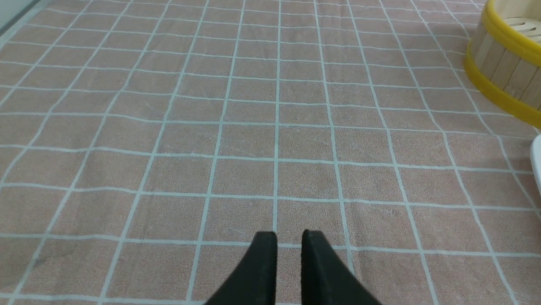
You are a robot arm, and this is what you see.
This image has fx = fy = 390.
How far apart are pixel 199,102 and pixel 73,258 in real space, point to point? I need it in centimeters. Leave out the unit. 18
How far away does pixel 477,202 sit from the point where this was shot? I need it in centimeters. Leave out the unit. 29
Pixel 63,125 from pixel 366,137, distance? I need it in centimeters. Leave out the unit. 26
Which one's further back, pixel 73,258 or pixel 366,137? pixel 366,137
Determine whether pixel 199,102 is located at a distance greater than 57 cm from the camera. no
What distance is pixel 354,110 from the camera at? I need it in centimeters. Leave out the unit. 37
